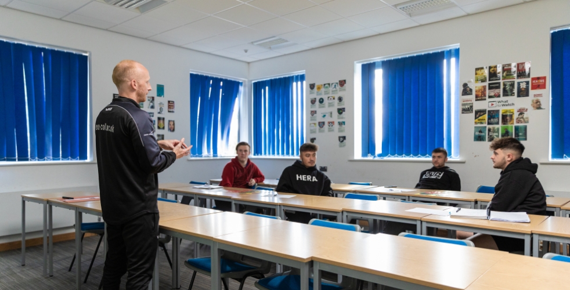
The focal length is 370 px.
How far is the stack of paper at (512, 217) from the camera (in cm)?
251.8
